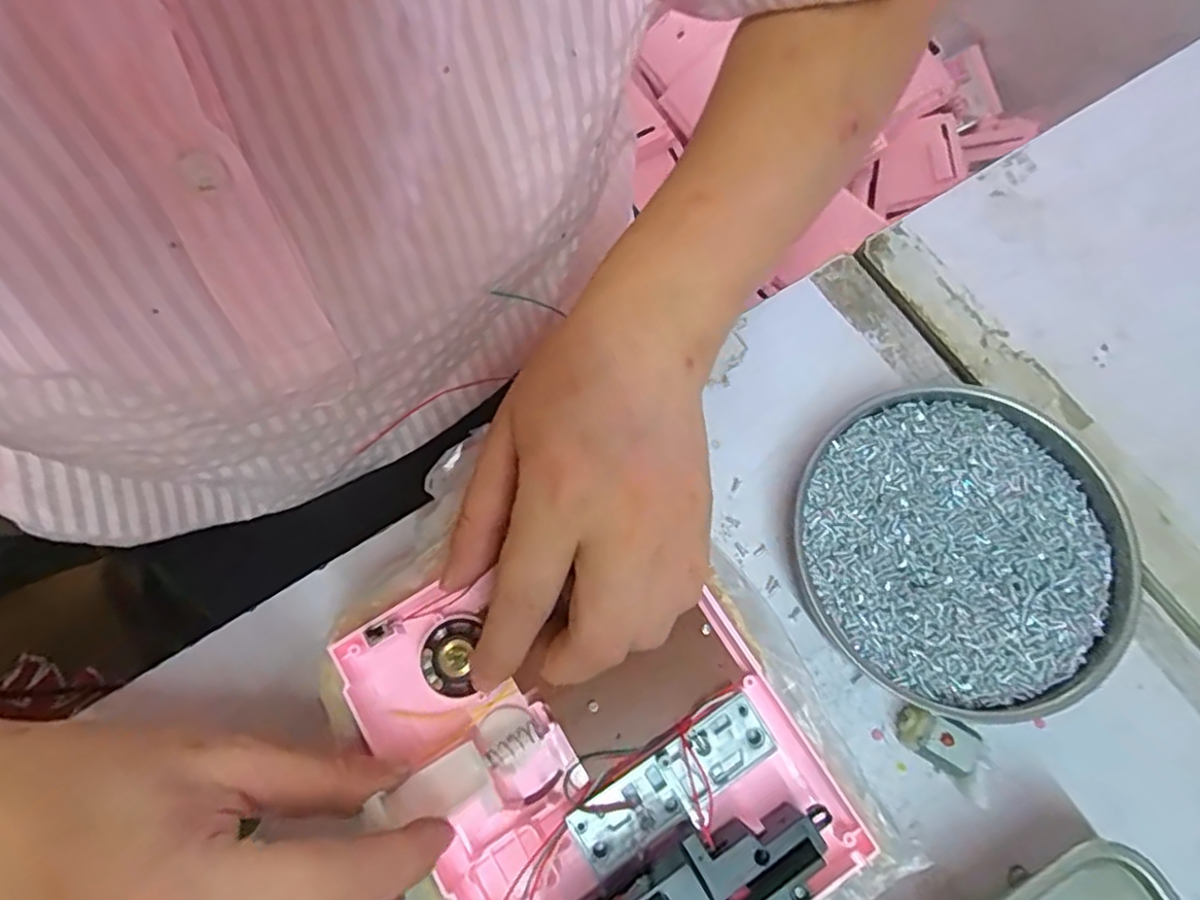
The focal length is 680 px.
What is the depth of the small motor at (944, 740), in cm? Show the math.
Endpoints: (895, 715), (981, 761)
Physical size ≈ 3.9 cm
Apparent size = sqrt((981 - 895)^2 + (761 - 715)^2) = 98 px
Distance from the camera = focal length * physical size / apparent size = 680 * 3.9 / 98 = 27.1 cm
